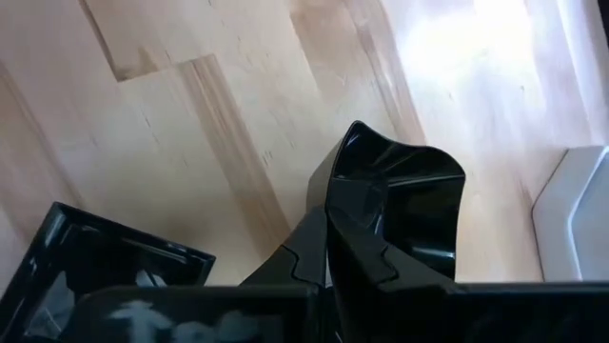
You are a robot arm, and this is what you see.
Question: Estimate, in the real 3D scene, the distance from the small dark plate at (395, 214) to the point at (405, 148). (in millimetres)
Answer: 34mm

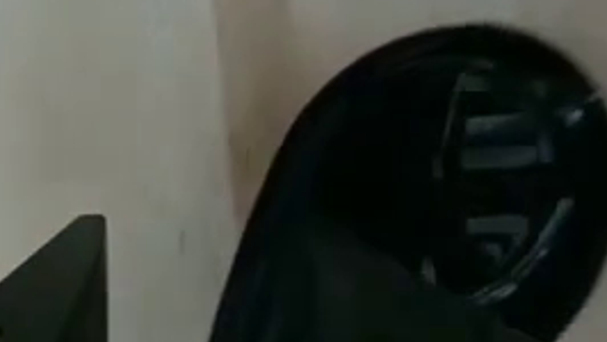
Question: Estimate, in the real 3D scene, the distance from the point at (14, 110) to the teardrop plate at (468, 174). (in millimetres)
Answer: 72mm

